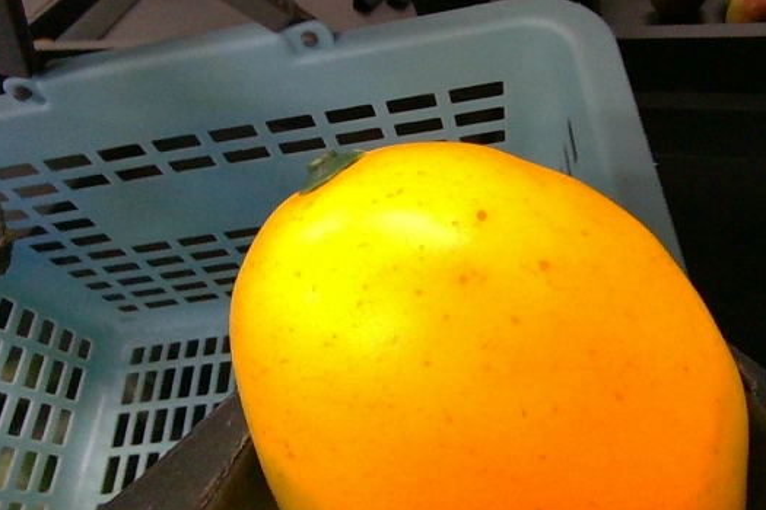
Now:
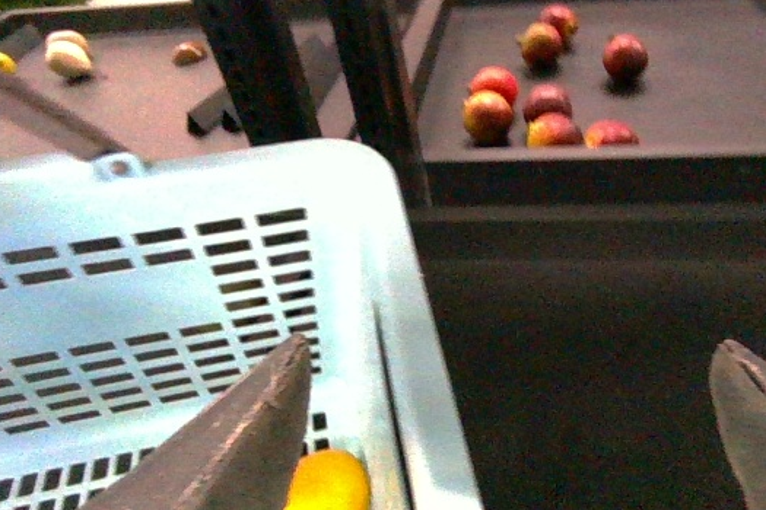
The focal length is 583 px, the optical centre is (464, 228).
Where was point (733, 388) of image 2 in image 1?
on the gripper
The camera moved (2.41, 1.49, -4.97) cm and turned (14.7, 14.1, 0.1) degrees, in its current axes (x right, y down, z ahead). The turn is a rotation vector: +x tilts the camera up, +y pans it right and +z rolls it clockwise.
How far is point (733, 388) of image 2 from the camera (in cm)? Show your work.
Match in image 1: it moves with the camera, so can't triangulate
Depth ≈ 9.1 cm
